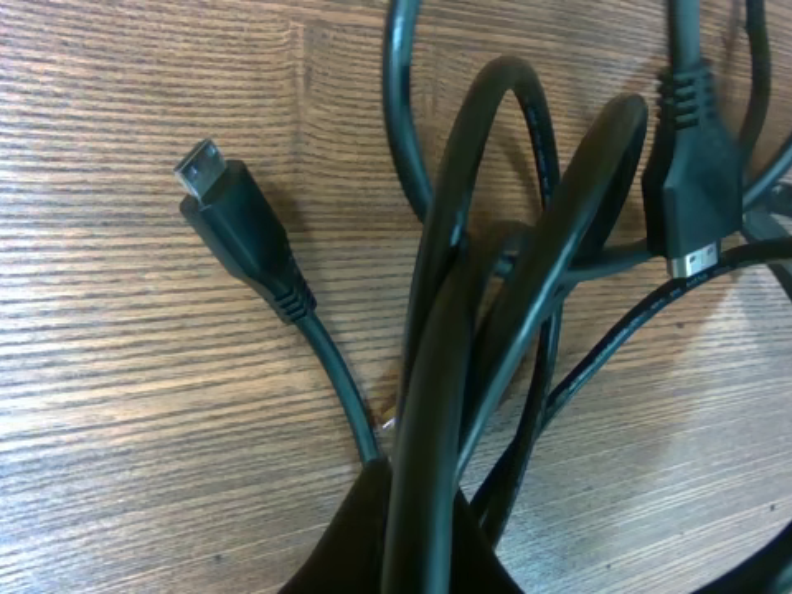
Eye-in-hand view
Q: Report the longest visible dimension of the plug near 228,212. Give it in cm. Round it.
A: About 5cm.
